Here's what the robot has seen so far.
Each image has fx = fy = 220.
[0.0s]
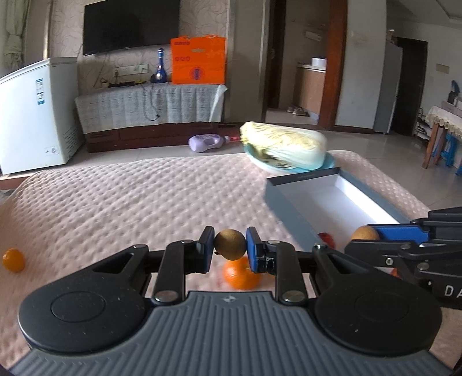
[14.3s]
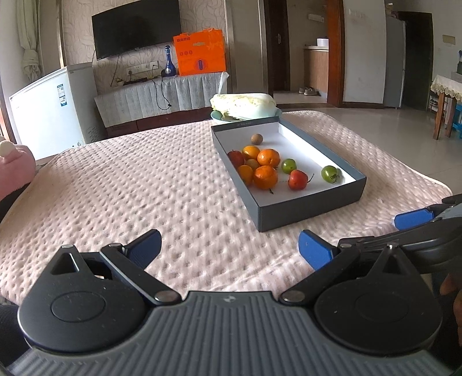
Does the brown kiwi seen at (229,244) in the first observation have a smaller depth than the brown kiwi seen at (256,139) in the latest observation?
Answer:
Yes.
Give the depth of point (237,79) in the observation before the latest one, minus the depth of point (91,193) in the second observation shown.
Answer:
60.9 inches.
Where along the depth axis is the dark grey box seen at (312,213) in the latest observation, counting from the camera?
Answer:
Around 10.6 inches.
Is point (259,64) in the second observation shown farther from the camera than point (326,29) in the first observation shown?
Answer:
No.
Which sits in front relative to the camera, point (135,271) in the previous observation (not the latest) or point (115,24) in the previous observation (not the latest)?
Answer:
Point (135,271) in the previous observation (not the latest).
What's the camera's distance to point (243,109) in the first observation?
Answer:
Around 82.4 inches.
